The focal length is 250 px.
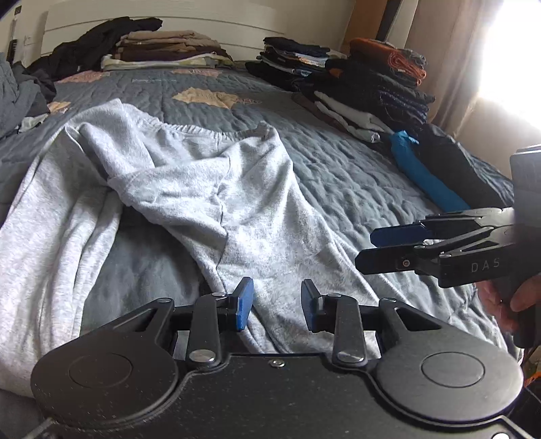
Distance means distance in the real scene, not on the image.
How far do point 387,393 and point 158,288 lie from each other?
19.3 centimetres

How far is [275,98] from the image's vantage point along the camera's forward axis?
81.6 centimetres

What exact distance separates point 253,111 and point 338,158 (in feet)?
0.94

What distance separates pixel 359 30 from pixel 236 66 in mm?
1112

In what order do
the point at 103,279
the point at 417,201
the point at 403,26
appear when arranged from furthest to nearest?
1. the point at 403,26
2. the point at 417,201
3. the point at 103,279

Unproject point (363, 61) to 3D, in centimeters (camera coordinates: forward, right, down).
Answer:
(64.4, 27.3, -51.0)

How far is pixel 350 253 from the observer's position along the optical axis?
0.29 meters

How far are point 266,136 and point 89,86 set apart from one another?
77.7cm

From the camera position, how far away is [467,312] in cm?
24.8

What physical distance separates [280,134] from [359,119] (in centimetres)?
25.8

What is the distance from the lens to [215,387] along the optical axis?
0.157 feet

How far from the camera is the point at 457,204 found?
17.43 inches

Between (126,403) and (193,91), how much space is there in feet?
2.80

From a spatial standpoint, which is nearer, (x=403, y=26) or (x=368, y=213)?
(x=368, y=213)

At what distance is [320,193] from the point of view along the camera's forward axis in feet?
1.25

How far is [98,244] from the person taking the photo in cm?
19.2

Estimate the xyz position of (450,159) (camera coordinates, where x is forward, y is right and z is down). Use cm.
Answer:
(47.0, 40.1, -14.6)

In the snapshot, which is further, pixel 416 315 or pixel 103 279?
pixel 103 279

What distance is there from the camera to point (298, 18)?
1472mm

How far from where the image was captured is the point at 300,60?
968 millimetres

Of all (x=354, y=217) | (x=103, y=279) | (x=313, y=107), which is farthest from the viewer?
(x=313, y=107)

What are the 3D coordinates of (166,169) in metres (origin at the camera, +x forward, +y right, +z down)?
(0.250, -0.119, -0.057)
